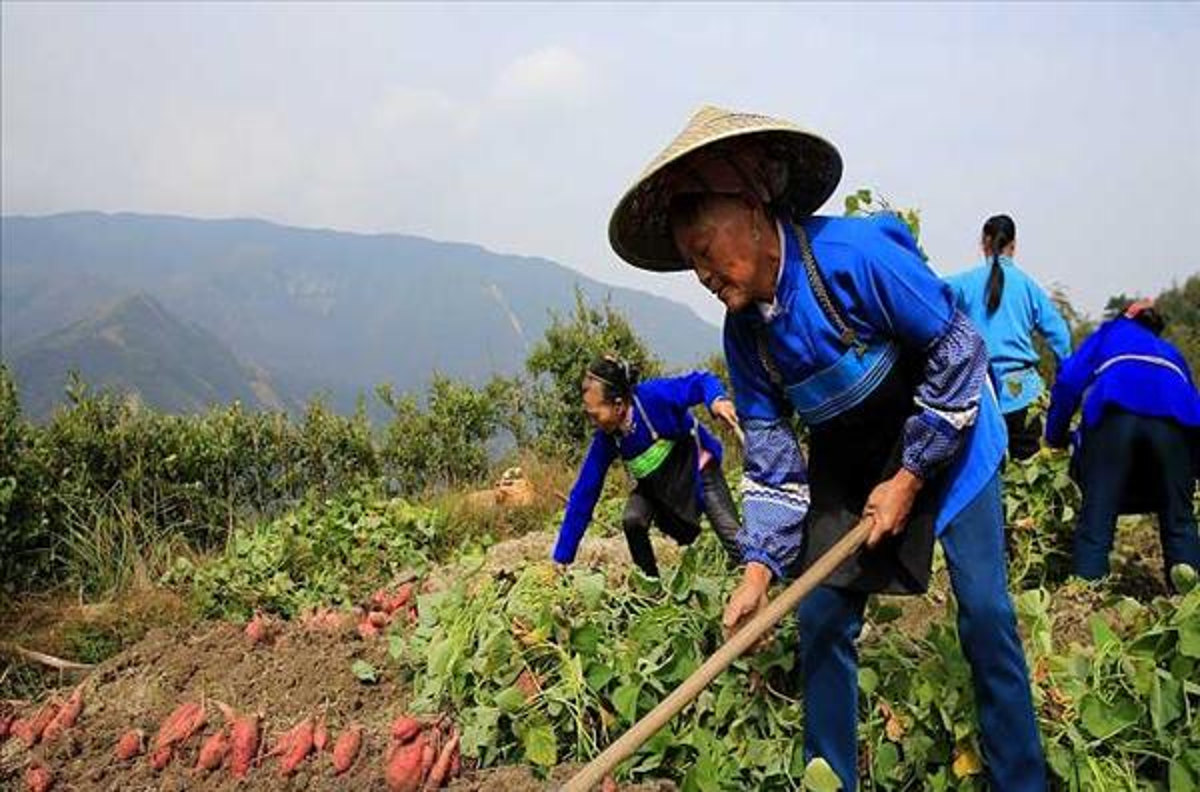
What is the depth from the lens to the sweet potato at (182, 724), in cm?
306.2
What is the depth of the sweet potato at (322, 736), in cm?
284.0
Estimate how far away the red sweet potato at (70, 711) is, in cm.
338.7
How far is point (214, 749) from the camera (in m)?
2.920
